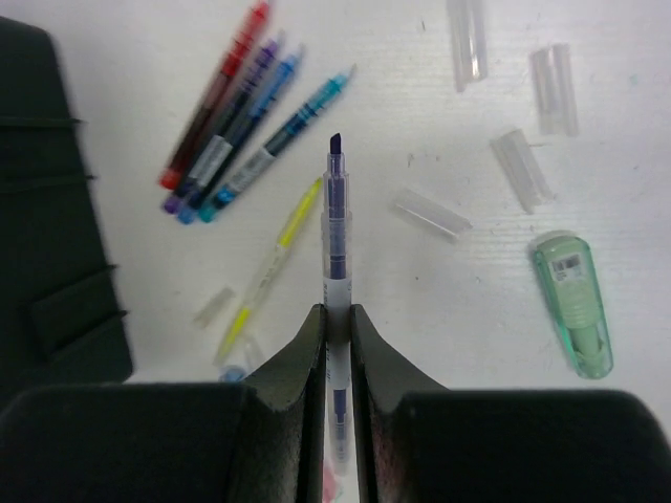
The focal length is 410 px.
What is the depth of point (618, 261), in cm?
22.1
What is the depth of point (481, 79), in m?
0.206
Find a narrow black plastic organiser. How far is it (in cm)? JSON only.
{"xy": [61, 325], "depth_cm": 22.8}
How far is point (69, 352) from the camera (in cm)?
23.2
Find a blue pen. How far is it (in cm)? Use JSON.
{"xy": [329, 91], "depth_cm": 21.4}
